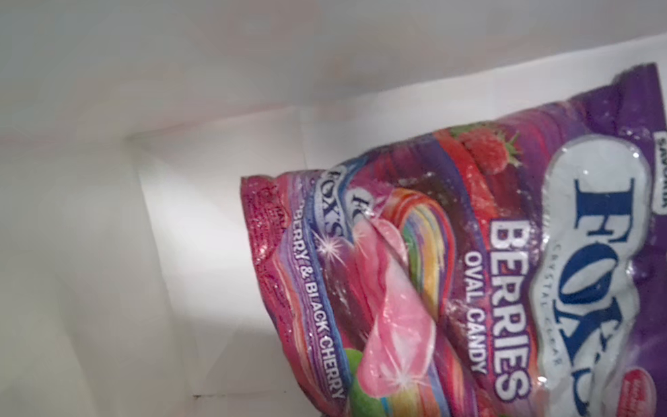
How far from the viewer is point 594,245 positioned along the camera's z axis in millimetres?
172

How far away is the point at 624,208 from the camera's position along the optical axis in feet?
0.566

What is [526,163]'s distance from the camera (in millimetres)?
176

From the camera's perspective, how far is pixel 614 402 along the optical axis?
16.4 centimetres

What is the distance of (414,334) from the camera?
0.171 m

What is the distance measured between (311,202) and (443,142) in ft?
0.182

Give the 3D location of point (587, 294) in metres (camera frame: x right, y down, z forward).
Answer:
(0.096, 0.031, 0.171)

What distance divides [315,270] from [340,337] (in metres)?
0.027

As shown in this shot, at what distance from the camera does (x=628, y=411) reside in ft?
0.531

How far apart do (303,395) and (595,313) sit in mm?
121

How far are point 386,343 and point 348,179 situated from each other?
2.46 inches

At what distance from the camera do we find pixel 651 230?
0.571 feet

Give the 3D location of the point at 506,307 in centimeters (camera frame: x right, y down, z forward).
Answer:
(6.5, 3.6, 16.8)

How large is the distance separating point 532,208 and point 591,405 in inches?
2.86

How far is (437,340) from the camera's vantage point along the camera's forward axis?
0.559 feet

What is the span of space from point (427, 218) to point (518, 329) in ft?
0.170

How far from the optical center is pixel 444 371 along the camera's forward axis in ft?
0.553

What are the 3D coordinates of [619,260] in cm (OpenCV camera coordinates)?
(10.7, 1.9, 17.2)
